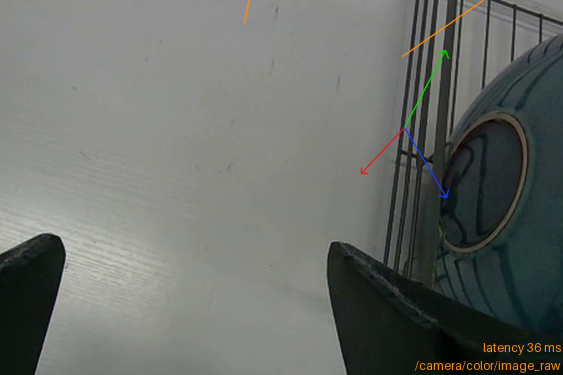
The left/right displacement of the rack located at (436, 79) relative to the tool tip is 217 millimeters right.
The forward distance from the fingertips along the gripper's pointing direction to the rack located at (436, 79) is 299 millimeters.
